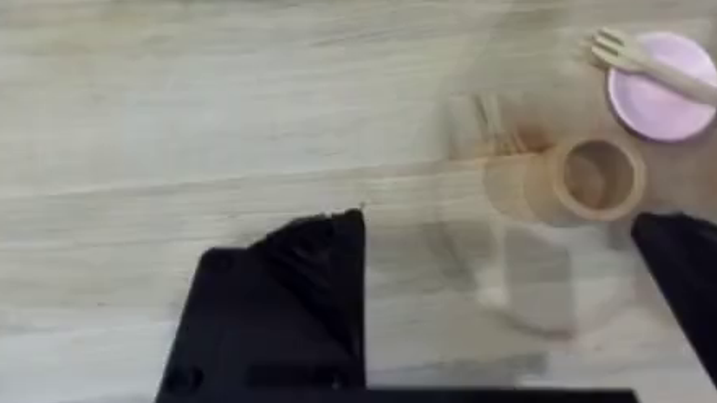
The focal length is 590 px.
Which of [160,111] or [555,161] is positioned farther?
[160,111]

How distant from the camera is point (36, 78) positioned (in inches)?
16.57

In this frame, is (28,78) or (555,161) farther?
(28,78)

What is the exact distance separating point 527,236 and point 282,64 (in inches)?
8.35

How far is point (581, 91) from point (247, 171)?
0.803 feet

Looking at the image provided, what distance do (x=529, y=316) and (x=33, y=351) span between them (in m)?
0.34

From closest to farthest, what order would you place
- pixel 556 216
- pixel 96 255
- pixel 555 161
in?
pixel 555 161, pixel 556 216, pixel 96 255

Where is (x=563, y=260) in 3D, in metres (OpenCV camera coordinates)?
(0.142, 0.041, 0.410)

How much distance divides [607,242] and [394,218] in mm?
149

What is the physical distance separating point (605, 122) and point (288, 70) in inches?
9.06

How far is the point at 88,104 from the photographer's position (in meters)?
0.42

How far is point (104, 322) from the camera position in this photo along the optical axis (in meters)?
0.41

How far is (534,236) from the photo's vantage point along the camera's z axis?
0.41 metres

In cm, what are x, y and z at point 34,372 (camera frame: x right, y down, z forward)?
(-21.6, 11.4, 40.2)

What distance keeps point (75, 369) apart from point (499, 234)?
0.988ft

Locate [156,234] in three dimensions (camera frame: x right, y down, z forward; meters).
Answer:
(-0.139, 0.023, 0.411)

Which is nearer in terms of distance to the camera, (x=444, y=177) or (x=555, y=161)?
(x=555, y=161)

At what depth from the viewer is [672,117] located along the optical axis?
0.41 m

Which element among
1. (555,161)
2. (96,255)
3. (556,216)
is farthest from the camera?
(96,255)

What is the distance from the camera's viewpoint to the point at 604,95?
42.2 cm

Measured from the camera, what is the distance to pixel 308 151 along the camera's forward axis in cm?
41.7

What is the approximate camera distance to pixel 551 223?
0.40m

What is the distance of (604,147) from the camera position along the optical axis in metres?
0.37
